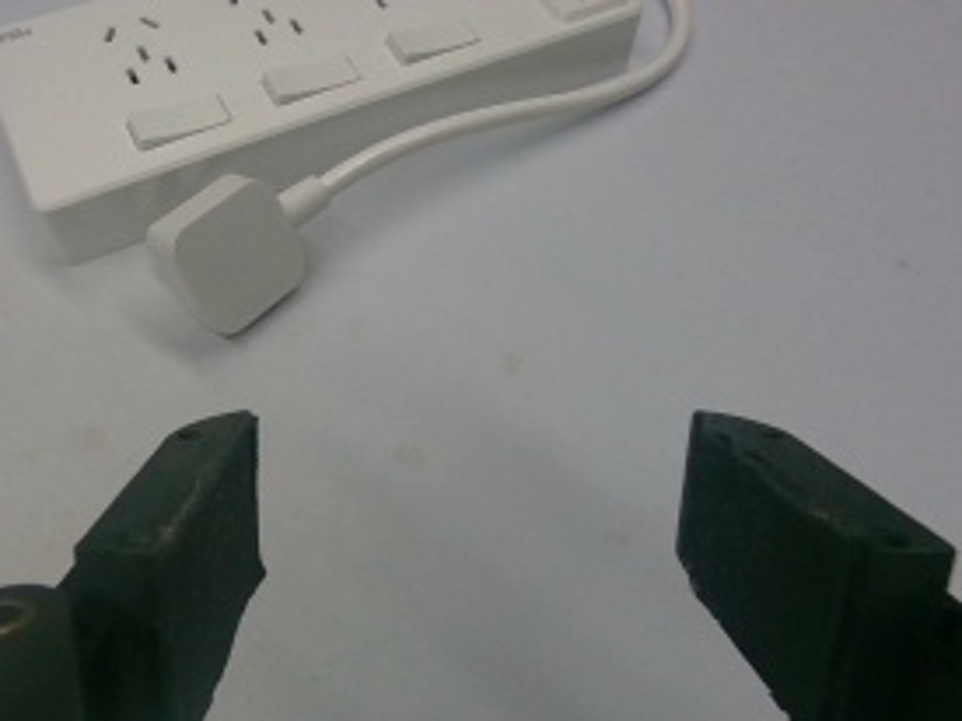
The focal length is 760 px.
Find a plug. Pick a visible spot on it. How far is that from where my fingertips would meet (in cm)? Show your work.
Where the fingertips would meet: pixel (461, 463), depth ≈ 11.2 cm
Plug: pixel (225, 243), depth ≈ 20.8 cm
Forward = object depth − fingertip depth = 20.8 − 11.2 = 9.6 cm
Right of the fingertips ≈ -5.7 cm
Down from the fingertips ≈ -5.4 cm
Straight-line distance = √(forward² + right² + down²) = √(9.6² + (-5.7)² + (-5.4)²) = 12.4 cm
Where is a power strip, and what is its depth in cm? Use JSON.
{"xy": [162, 96], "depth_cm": 24.0}
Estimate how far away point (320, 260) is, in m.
0.240
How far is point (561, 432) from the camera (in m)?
0.213
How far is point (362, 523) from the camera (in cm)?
20.0
